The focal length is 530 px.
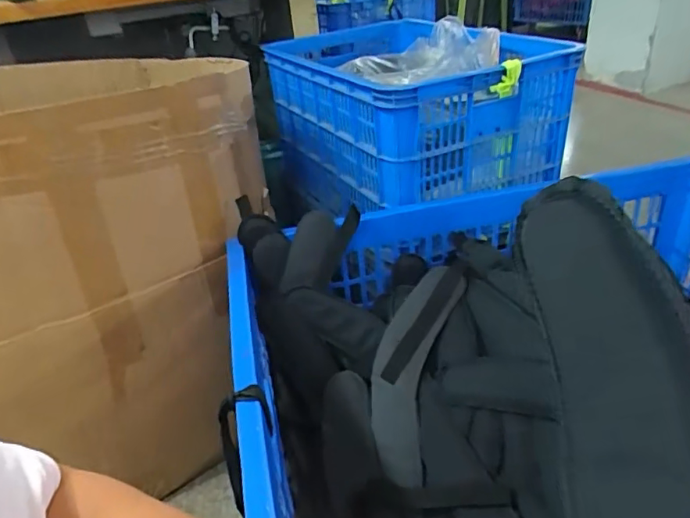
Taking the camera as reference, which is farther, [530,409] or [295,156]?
[295,156]

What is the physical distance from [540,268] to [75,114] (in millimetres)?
551

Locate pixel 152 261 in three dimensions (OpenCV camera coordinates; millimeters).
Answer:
(-270, 3, 741)

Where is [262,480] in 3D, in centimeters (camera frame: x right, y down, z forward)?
(-8.2, 22.0, 52.6)

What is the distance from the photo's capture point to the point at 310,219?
809 millimetres

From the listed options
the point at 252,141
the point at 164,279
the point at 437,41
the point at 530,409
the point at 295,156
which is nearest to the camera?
the point at 530,409

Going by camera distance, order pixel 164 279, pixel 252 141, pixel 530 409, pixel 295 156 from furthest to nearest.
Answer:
pixel 295 156 → pixel 252 141 → pixel 164 279 → pixel 530 409

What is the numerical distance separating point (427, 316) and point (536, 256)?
0.500 meters

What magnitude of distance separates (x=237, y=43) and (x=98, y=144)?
97.9 centimetres

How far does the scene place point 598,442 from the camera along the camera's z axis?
226mm

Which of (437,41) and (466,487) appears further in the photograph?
(437,41)

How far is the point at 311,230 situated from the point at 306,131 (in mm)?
365

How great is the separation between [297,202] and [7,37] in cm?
70.8

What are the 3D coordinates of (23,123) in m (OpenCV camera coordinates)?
(-0.359, -0.151, 0.587)

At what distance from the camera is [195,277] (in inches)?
31.19

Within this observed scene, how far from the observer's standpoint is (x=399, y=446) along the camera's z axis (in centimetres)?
73.0

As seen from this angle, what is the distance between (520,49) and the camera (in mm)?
1076

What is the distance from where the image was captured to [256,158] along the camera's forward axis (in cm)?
89.9

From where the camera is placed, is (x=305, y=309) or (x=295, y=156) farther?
(x=295, y=156)

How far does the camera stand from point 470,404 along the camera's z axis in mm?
718

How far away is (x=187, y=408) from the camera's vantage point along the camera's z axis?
813 millimetres

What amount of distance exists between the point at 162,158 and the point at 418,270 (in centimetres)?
42.8

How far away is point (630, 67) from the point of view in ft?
7.898
